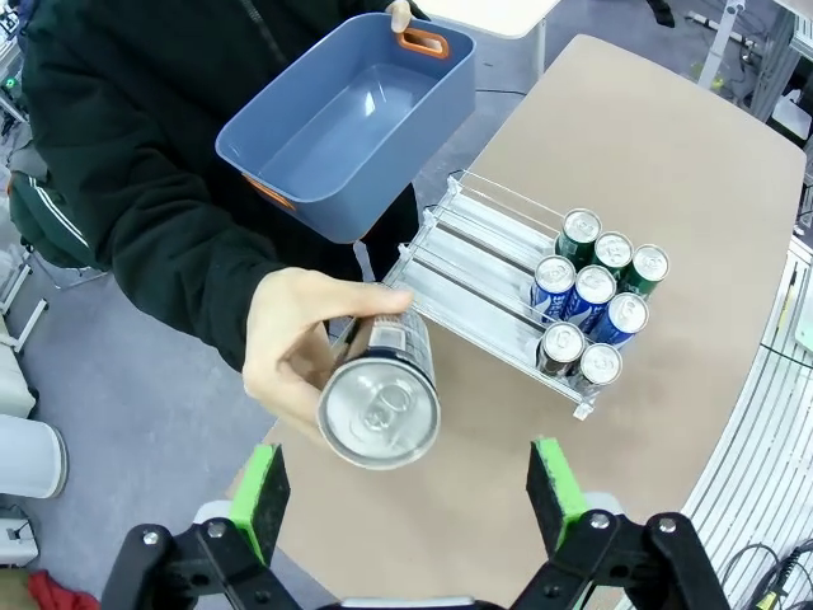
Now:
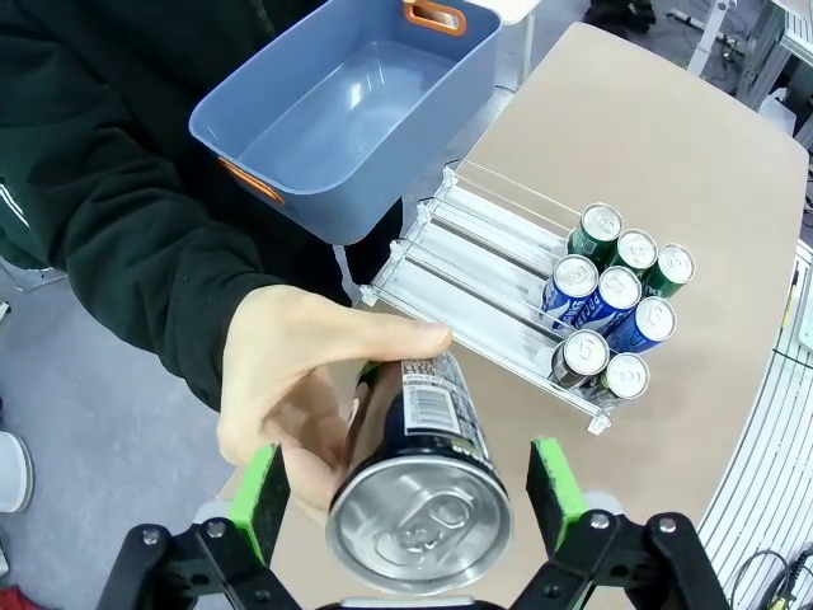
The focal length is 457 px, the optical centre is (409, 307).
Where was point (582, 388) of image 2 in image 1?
[567, 376]
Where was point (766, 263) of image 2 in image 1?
[755, 263]
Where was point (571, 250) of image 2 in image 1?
[557, 251]
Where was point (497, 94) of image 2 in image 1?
[517, 101]
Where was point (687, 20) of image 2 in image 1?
[706, 23]
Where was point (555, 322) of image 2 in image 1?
[543, 316]
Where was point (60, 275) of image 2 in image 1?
[98, 273]
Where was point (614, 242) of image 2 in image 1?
[592, 243]
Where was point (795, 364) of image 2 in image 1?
[791, 362]
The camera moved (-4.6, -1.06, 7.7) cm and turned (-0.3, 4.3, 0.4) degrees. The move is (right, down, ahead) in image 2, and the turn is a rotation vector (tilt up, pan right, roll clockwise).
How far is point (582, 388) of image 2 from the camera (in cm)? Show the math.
In image 1: (567, 376)
Lens distortion: too large to triangulate
Depth ≈ 55.8 cm
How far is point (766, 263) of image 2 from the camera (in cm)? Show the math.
In image 1: (755, 263)
Lens distortion: too large to triangulate
Depth ≈ 60.2 cm
